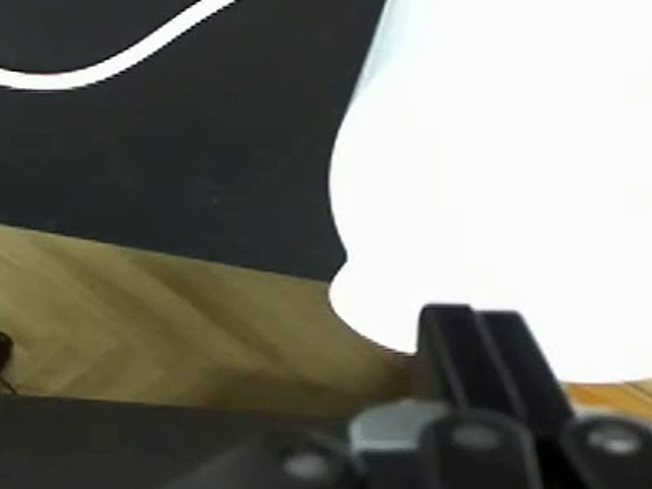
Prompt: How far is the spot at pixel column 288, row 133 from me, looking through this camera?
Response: 57 centimetres.

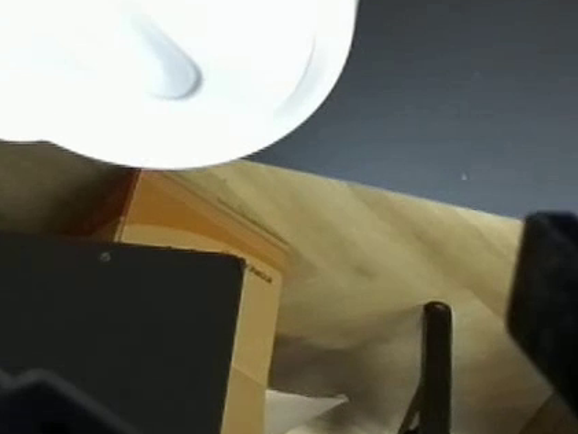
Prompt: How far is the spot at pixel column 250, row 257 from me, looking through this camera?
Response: 178 centimetres.

